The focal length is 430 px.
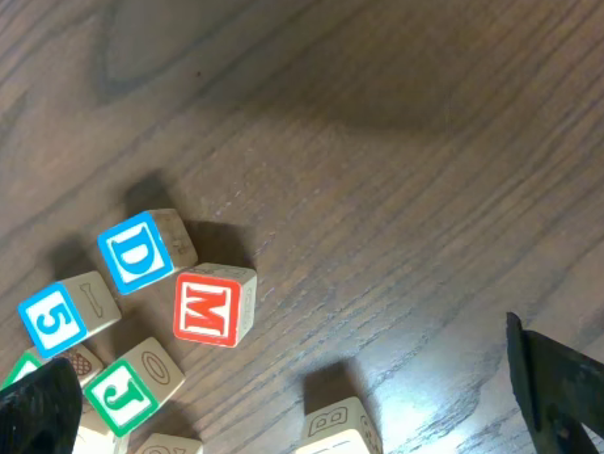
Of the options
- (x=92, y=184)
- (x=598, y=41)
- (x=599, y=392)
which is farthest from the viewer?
(x=92, y=184)

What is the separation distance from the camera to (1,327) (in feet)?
0.78

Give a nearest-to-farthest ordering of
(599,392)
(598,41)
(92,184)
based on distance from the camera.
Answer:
(599,392) < (598,41) < (92,184)

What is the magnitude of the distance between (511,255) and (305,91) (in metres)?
0.12

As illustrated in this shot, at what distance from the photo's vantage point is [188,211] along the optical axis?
0.709 feet

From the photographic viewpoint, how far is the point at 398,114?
0.649 feet

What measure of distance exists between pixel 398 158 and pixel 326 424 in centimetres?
12.7

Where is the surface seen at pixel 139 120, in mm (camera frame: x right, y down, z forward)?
(-84, -56, 216)

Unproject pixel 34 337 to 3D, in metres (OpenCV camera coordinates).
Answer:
(-0.131, 0.054, 0.201)

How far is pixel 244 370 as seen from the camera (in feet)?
0.71

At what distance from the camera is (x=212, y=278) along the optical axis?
0.18 meters

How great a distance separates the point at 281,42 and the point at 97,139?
0.11m

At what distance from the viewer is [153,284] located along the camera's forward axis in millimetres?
222

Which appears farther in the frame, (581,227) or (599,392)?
(581,227)

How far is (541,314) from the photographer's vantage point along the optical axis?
19.5 cm

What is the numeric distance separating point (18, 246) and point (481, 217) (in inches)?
9.65

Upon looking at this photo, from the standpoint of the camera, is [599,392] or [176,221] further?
[176,221]

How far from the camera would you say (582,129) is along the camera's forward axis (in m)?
0.19

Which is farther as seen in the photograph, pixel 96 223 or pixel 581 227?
pixel 96 223

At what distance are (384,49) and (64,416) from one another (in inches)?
7.32

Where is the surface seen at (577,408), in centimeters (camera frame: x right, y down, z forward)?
(4.8, 3.2, 7.6)

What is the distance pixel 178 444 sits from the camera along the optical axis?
0.22 metres

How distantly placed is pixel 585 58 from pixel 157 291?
0.743 ft
